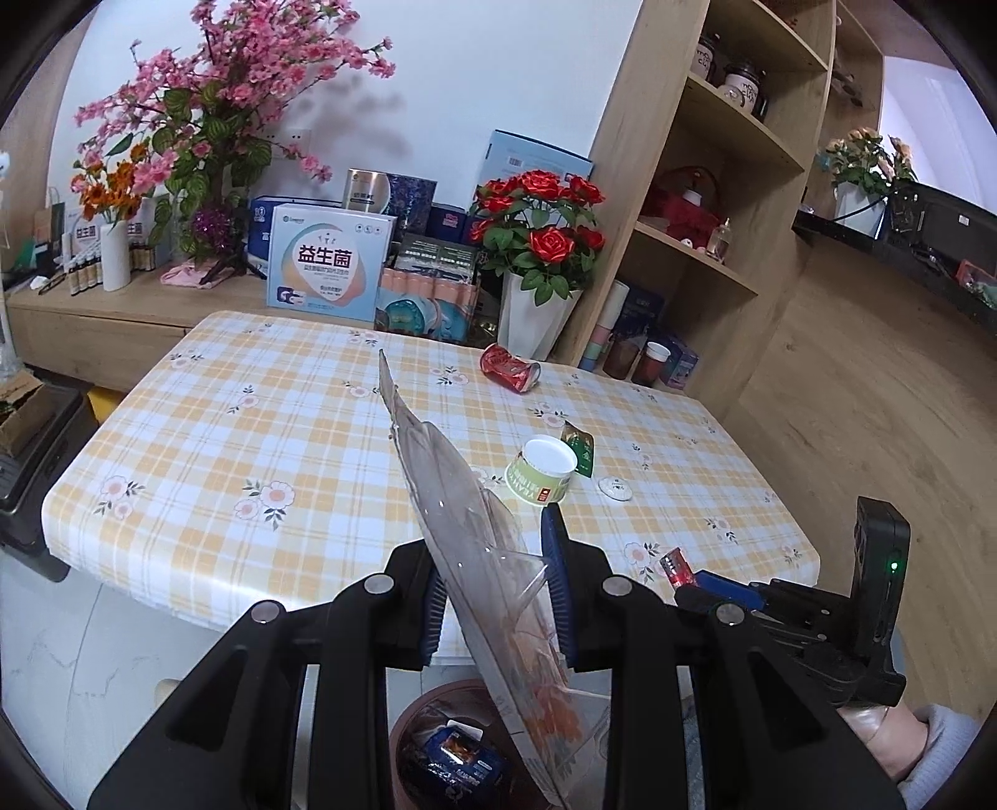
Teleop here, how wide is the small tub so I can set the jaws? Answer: 73 millimeters
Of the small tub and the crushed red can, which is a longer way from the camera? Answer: the crushed red can
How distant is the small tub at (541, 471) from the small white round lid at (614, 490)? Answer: 139 millimeters
